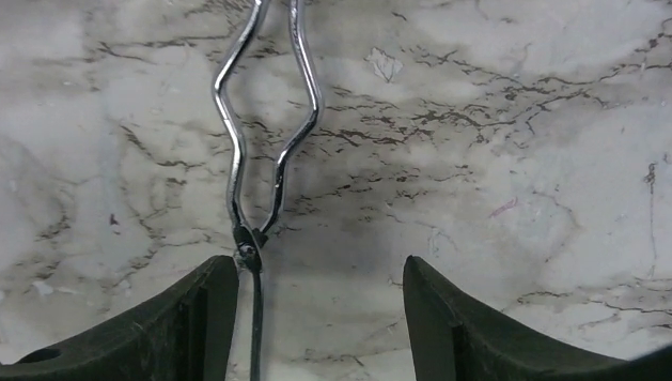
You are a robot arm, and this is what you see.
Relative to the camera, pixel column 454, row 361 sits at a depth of 3 inches.
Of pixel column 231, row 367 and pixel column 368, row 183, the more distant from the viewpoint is pixel column 231, row 367.
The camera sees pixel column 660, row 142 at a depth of 6 inches.
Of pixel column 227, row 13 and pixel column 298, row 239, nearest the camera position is pixel column 227, row 13.
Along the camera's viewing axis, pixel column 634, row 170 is 6 inches out.
